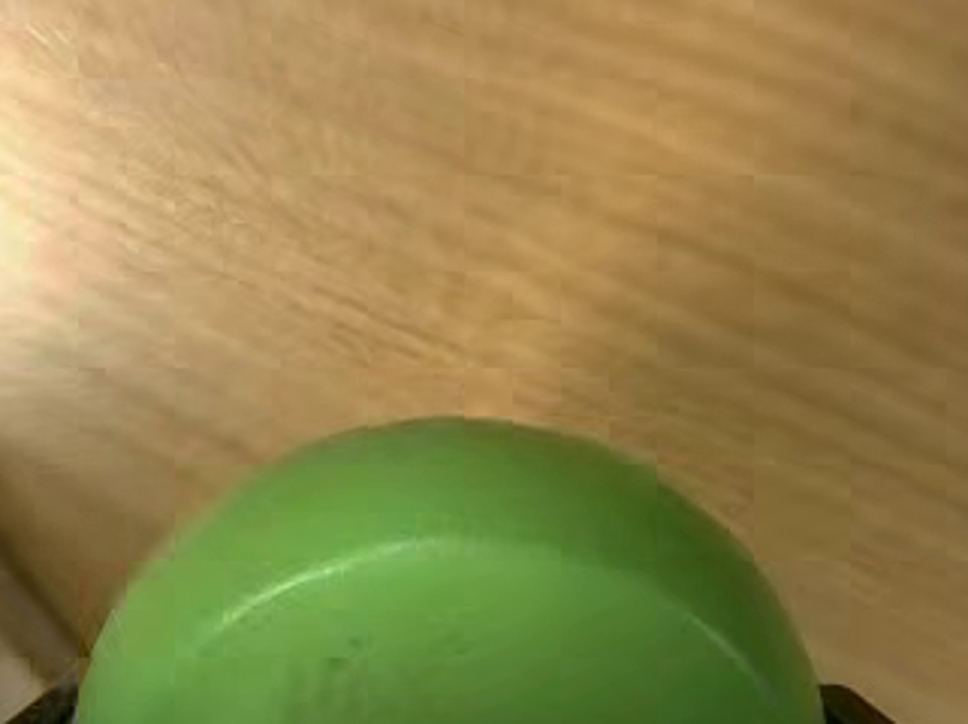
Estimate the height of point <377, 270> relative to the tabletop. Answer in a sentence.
Relative to the tabletop, the height of point <377, 270> is 0.0 cm.
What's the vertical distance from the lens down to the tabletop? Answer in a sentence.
The camera is 17.4 cm above the tabletop.
